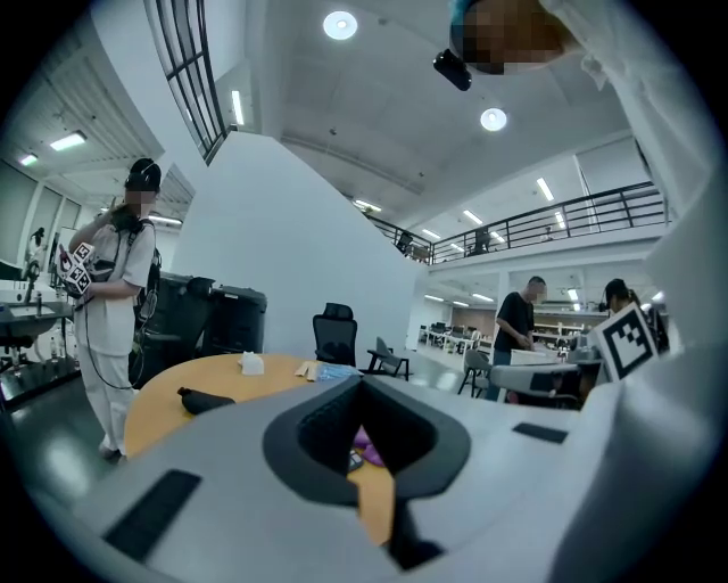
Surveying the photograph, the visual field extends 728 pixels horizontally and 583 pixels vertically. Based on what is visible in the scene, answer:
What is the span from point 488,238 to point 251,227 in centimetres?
507.4

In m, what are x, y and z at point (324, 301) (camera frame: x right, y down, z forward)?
(-0.526, 0.143, 2.450)

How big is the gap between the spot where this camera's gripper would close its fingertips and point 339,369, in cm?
79.0

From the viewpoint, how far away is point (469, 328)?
18.894 ft

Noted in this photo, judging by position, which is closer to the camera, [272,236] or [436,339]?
[272,236]

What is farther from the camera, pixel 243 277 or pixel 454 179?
pixel 454 179

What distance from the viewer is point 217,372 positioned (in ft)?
1.77

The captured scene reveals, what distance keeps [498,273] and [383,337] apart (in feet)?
9.41

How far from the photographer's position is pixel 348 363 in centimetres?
167.1

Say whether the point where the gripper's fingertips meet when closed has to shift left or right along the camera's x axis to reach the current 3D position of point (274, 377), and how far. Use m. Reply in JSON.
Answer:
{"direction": "left", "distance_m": 0.388}

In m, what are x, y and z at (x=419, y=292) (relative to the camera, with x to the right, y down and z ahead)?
(1.968, 0.025, 5.646)

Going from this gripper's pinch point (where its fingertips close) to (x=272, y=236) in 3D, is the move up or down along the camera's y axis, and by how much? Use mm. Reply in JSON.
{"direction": "up", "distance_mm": 814}

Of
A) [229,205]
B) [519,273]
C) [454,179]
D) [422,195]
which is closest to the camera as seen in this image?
[229,205]

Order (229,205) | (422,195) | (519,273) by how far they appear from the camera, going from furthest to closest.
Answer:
(422,195), (519,273), (229,205)

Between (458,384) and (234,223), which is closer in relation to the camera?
(234,223)

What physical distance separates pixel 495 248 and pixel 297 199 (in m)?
4.56

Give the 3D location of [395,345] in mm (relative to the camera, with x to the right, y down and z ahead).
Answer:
(604, 961, 2927)

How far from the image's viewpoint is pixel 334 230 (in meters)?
2.54

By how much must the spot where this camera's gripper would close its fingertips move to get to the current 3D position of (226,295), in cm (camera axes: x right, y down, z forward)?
(-124.2, -1.5, 123.8)

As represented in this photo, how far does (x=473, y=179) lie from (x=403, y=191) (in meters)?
2.64

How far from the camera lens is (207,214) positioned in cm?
178.6

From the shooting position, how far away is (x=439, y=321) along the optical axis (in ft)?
20.76

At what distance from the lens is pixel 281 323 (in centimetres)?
218.3

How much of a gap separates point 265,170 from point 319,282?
1.95 metres

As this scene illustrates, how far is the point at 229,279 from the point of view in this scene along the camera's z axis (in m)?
1.92

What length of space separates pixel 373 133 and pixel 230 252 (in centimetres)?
484.4

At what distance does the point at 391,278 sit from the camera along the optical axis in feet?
9.65
